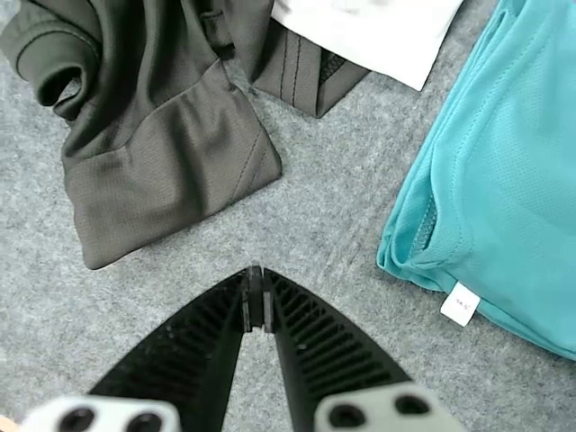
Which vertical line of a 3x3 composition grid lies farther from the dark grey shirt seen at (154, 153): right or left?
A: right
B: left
A
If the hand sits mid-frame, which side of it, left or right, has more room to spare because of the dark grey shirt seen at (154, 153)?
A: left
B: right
B
